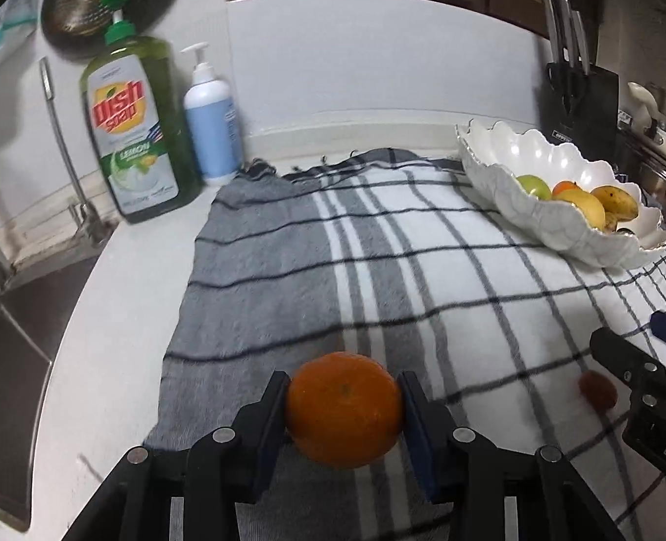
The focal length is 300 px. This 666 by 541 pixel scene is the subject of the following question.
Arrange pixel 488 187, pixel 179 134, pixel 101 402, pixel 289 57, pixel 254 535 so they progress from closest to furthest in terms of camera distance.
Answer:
1. pixel 254 535
2. pixel 101 402
3. pixel 488 187
4. pixel 179 134
5. pixel 289 57

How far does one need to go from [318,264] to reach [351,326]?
64 mm

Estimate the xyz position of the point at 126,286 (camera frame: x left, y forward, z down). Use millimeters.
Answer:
(191, 231, 10)

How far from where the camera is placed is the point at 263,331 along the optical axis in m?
0.184

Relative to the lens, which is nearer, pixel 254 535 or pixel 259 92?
pixel 254 535

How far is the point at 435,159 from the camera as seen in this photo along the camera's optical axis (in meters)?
0.378

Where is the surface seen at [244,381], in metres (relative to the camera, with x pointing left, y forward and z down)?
(0.051, 0.158, 0.062)

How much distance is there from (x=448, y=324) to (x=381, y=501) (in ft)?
0.381

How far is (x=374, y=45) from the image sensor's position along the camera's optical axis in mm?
329

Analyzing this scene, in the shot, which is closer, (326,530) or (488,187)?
(326,530)

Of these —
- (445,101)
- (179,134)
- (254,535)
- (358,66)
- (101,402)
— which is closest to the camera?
(254,535)

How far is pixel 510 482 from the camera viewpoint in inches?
2.07

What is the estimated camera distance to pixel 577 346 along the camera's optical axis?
159 mm

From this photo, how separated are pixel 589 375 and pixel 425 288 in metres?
0.133

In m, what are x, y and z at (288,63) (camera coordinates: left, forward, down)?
(0.060, 0.332, -0.278)

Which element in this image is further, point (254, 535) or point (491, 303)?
point (491, 303)

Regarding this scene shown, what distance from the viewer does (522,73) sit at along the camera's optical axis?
36.2cm

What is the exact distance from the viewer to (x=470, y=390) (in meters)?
0.147

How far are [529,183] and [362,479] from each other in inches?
11.10

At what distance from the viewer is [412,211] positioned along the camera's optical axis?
285 mm

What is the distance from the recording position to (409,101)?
395 millimetres

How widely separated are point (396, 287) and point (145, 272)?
0.224 meters

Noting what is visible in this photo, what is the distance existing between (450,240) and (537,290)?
0.289 feet
